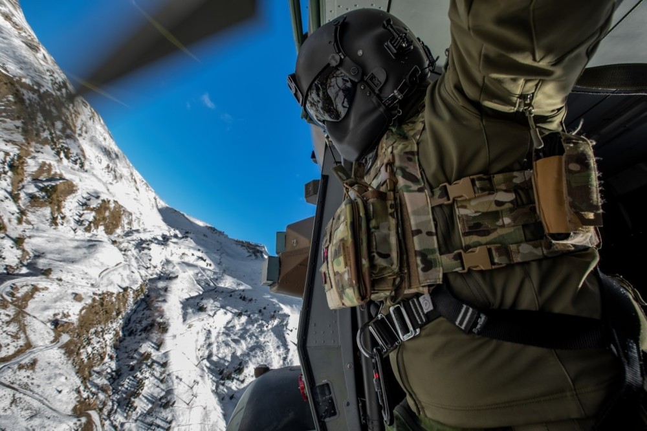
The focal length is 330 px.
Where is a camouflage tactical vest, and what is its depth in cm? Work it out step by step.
Pixel: (482, 215)
Edge pixels: (323, 244), (598, 190)
Span in the image = sqrt((598 - 323)^2 + (244 - 190)^2) = 280 px
Actual span: about 45.2 cm
Distance from the camera = focal length * actual span / span in the image = 330 * 45.2 / 280 = 53.3 cm
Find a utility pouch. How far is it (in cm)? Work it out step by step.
Pixel: (361, 245)
Edge pixels: (356, 305), (366, 183)
Span in the image = sqrt((366 - 356)^2 + (305 - 183)^2) = 122 px
Actual span: about 21.3 cm
Distance from the camera = focal length * actual span / span in the image = 330 * 21.3 / 122 = 57.6 cm
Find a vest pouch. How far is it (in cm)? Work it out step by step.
Pixel: (346, 254)
Edge pixels: (343, 307), (351, 188)
Span in the image = sqrt((351 - 343)^2 + (307 - 188)^2) = 119 px
Actual span: about 21.0 cm
Distance from the camera = focal length * actual span / span in the image = 330 * 21.0 / 119 = 58.2 cm
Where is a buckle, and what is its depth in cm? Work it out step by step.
Pixel: (477, 259)
Edge pixels: (462, 259), (504, 265)
Span in the image = sqrt((504 - 462)^2 + (265 - 259)^2) = 42 px
Actual span: about 6.4 cm
Distance from the camera = focal length * actual span / span in the image = 330 * 6.4 / 42 = 50.3 cm
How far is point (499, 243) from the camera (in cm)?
50.0
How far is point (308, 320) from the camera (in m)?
0.911
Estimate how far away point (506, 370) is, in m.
0.469
